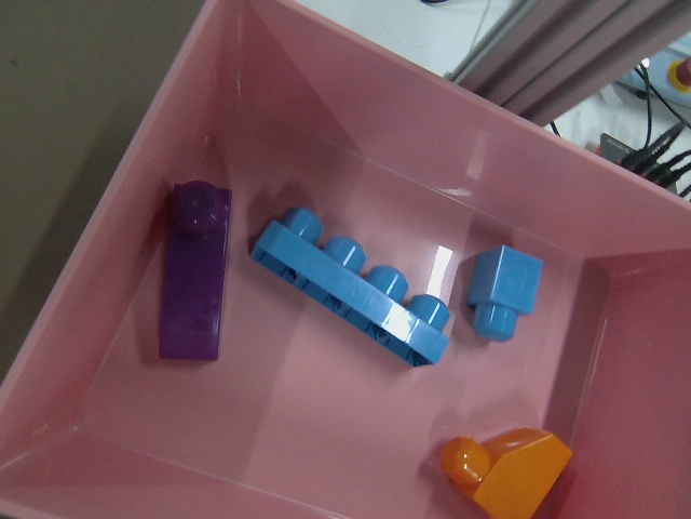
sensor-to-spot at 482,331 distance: 31.9 centimeters
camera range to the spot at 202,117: 27.3 centimeters
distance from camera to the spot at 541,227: 33.9 centimeters
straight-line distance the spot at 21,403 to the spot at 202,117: 16.3 centimeters
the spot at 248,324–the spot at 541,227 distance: 20.3 centimeters
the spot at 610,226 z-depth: 31.5 centimeters
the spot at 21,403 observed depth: 19.0 centimeters
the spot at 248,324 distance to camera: 29.5 centimeters
